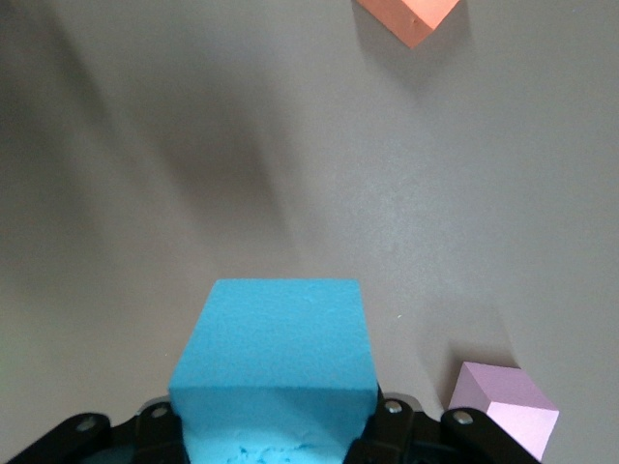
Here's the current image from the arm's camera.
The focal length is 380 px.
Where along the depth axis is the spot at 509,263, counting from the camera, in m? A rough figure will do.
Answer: about 0.33 m
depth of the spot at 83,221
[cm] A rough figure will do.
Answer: about 33 cm
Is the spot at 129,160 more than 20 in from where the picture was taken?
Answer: nope
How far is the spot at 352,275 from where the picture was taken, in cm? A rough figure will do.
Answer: about 34 cm
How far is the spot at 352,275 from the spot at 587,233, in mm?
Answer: about 210 mm
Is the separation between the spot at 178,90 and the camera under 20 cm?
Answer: nope
